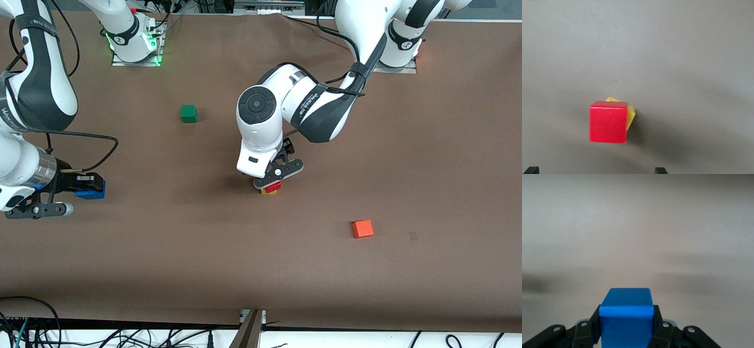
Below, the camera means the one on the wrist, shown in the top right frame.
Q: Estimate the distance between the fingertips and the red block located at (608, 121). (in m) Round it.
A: 0.09m
